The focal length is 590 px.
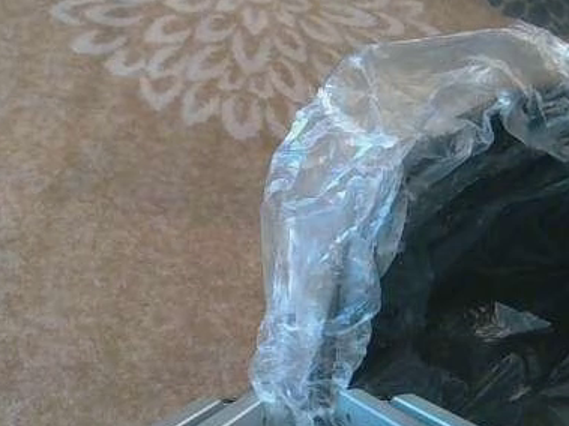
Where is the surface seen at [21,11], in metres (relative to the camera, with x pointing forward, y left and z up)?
(0.598, 0.265, 0.204)

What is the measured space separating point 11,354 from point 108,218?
13.6 cm

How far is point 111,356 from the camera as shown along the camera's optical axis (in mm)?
429

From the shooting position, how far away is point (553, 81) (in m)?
0.177

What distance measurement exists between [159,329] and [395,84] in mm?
333

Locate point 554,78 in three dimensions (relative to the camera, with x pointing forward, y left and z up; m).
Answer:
(0.177, -0.079, 0.039)

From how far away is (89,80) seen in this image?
22.40 inches

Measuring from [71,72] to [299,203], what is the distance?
1.567 feet

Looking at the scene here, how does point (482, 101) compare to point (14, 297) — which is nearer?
point (482, 101)

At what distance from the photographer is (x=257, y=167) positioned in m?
0.562

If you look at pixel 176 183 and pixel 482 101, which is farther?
pixel 176 183

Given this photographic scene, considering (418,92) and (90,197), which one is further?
(90,197)

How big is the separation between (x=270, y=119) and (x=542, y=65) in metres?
0.433

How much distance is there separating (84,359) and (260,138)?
26.9 cm

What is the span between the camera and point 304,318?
0.515ft

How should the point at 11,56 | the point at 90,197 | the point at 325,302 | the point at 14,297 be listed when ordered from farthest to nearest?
the point at 11,56 → the point at 90,197 → the point at 14,297 → the point at 325,302

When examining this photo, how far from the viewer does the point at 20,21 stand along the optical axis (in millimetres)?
590

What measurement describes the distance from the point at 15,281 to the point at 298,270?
1.162 feet

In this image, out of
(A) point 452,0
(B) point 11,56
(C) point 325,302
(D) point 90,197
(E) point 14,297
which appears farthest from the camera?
(A) point 452,0

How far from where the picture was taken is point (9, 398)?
394 millimetres

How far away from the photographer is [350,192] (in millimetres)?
155

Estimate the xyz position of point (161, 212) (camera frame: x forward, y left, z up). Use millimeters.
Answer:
(508, 106, 0)

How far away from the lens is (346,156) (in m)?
0.159
